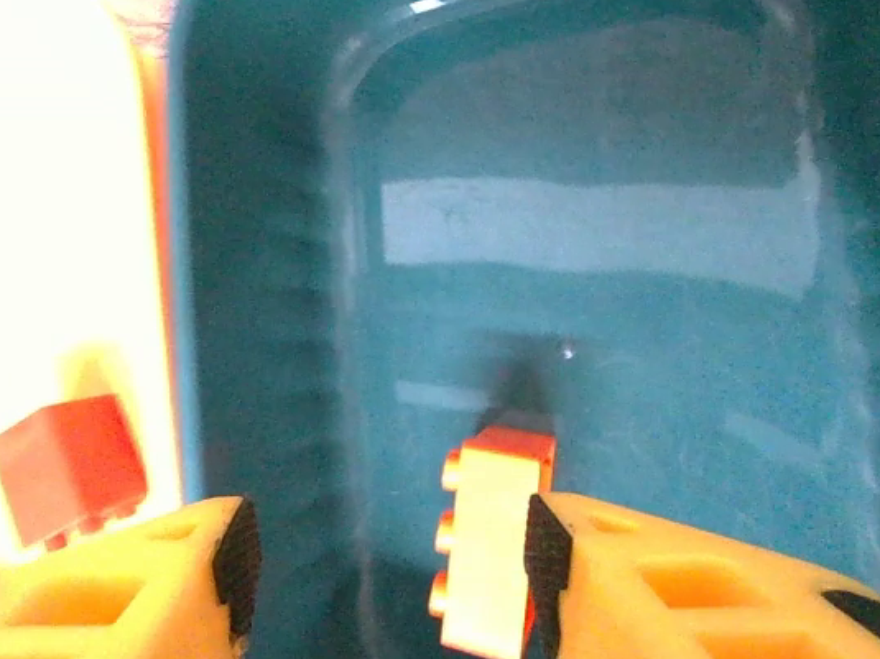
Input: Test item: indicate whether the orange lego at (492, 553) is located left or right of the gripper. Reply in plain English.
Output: Right!
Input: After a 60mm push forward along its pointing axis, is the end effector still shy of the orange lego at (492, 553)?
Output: no
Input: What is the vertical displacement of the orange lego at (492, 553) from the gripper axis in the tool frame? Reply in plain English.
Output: Move 52mm down.
